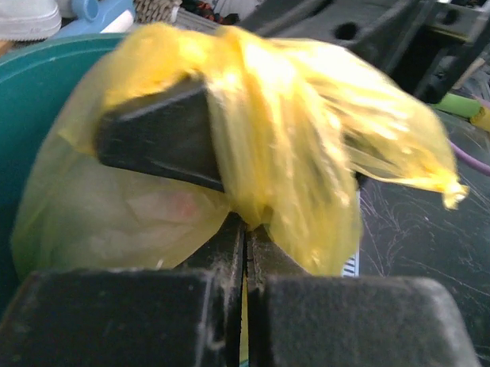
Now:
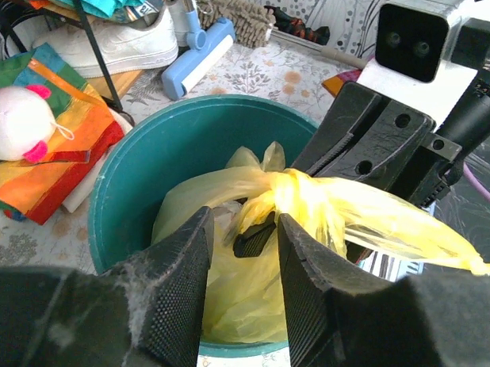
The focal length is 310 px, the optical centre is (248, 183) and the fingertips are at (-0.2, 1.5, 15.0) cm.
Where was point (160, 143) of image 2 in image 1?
[36, 100]
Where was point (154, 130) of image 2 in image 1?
[21, 77]
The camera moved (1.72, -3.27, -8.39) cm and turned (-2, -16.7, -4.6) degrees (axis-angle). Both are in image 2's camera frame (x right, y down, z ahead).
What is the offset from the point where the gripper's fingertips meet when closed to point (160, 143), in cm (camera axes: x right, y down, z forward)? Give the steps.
Same point in image 1: (36, 100)
Lens distortion: small
With the camera's turn undone = (36, 100) rotated by (2, 16.7, 4.6) degrees = (154, 89)
Disparity in y = 89 - 143 = -54 px
Pixels from centre = 89 - 183 = -94 px
Depth = (focal length * move down - pixels from centre * move ahead) / disparity = (310 * (-3.27) - (-94) * (-8.39)) / (-54) = (-1013.7 - 788.66) / (-54) = -1802.36 / (-54) = 33.4 cm
Right of the camera = (x - centre x) * depth / focal length = (160 - 248) * 33.4 / 310 = -9.5 cm
Down from the camera = (y - centre y) * depth / focal length = (143 - 183) * 33.4 / 310 = -4.3 cm
From the fingertips = (right, down, depth) - fingertips = (-9.5, -4.3, 33.4) - (-0.2, 1.5, 15.0) = (-9.3, -5.8, 18.4) cm
Between the fingers? no
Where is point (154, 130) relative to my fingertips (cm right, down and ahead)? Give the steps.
Same point in image 1: (21, 77)
Lens distortion: small
With the camera's turn undone = (21, 77) rotated by (2, 16.7, 4.6) degrees = (144, 69)
Disparity in y = 69 - 130 = -61 px
Pixels from centre = 69 - 183 = -114 px
Depth = (focal length * move down - pixels from centre * move ahead) / disparity = (310 * (-3.27) - (-114) * (-8.39)) / (-61) = (-1013.7 - 956.46) / (-61) = -1970.16 / (-61) = 32.3 cm
Right of the camera = (x - centre x) * depth / focal length = (154 - 248) * 32.3 / 310 = -9.8 cm
Down from the camera = (y - centre y) * depth / focal length = (130 - 183) * 32.3 / 310 = -5.5 cm
From the fingertips = (right, down, depth) - fingertips = (-9.8, -5.5, 32.3) - (-0.2, 1.5, 15.0) = (-9.6, -7.0, 17.3) cm
Between the fingers? no
